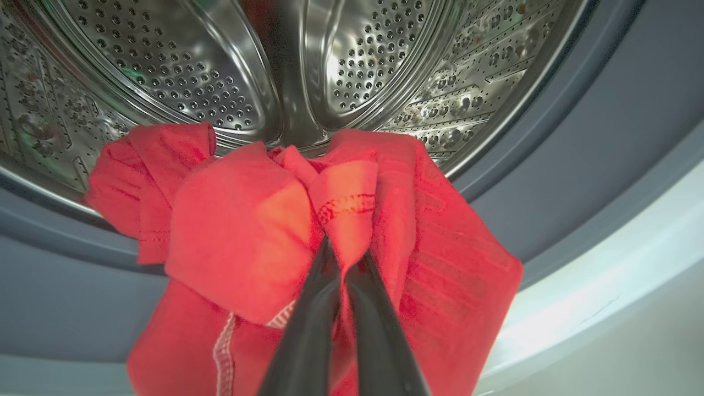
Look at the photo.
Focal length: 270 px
camera to the surface at (x=104, y=341) distance pls
Measure in m. A rough figure will do. Number only. -> 0.13
How far back from the lens is the surface at (x=79, y=329)? Measure in m. A rough figure will do. Number only. -> 0.12
